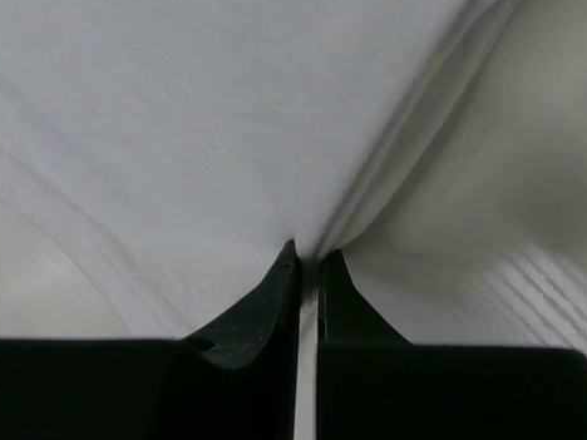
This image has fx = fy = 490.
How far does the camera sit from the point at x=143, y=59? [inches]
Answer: The range from the camera to the point at x=143, y=59 is 6 in.
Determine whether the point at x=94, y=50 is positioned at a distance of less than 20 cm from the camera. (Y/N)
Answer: Y
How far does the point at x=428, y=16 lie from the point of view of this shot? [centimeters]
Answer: The point at x=428, y=16 has a depth from the camera of 10 cm.
